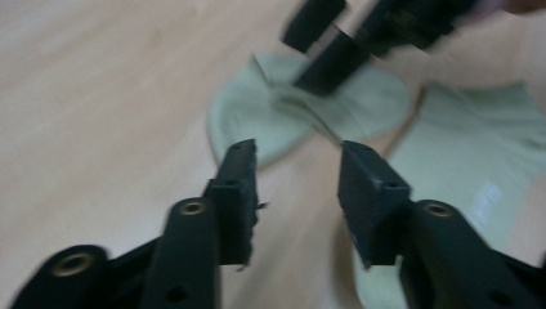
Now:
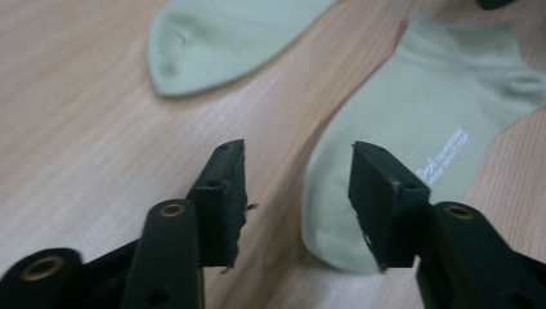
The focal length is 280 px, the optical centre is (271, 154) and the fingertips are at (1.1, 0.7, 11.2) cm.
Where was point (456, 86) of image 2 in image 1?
[479, 142]
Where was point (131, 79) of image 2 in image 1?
[195, 151]
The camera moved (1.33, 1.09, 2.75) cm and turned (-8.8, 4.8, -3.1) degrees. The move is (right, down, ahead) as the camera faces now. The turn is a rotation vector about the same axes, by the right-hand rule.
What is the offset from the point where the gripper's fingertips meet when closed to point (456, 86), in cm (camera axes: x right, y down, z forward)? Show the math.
Match in image 1: (479, 142)
Lens distortion: small
With the camera's turn undone = (479, 142) rotated by (8.8, -4.8, 3.1) degrees = (449, 110)
Parallax in y = 110 - 86 = 24 px
Pixels from centre = 110 - 154 = -44 px
Depth = (focal length · move down - pixels from centre · move ahead) / parallax = (280 · 1.09 - (-44) · 2.75) / 24 = (305.2 - (-121)) / 24 = 426.2 / 24 = 17.8 cm
Right of the camera = (x - centre x) · depth / focal length = (456 - 271) · 17.8 / 280 = 11.8 cm
Down from the camera = (y - centre y) · depth / focal length = (86 - 154) · 17.8 / 280 = -4.3 cm
Offset = (right, down, depth) - fingertips = (11.8, -4.3, 17.8) - (1.1, 0.7, 11.2) = (10.7, -5.0, 6.6) cm
Between the fingers? no
